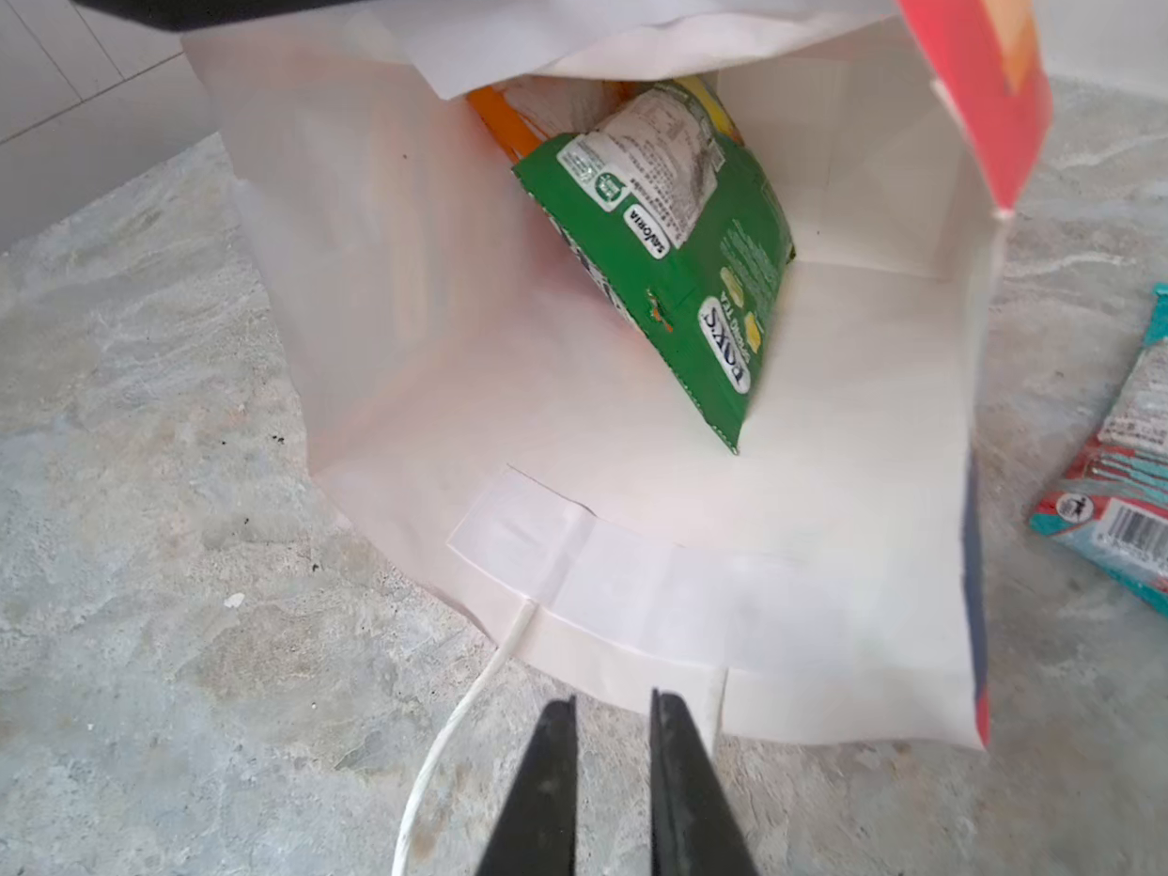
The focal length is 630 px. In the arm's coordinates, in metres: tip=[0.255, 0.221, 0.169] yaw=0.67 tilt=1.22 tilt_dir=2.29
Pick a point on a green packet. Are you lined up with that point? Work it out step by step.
Green packet: pixel (652, 191)
Spot straight below the gripper: (678, 872)
Offset right in the picture ≈ 0.007 m (measured parallel to the ground, though from here the point appears left of the landing spot)
Offset up in the picture ≈ 0.191 m
Picture right, in the arm's axes = (cos(yaw), sin(yaw)) = (cos(0.67), sin(0.67)) = (0.784, 0.621)
Picture up, in the arm's axes = (-sin(yaw), cos(yaw)) = (-0.621, 0.784)
Move = offset right × picture right + offset up × picture up = 0.007 × (0.784, 0.621) + 0.191 × (-0.621, 0.784) = (-0.113, 0.154) m
New position = tip + move = (0.255, 0.221) + (-0.113, 0.154) = (0.142, 0.375) m
Length of the move = √((-0.113)² + 0.154²) = 0.191 m
Lined up (within 0.02 m)? 0.191 ≥ 0.02, so no
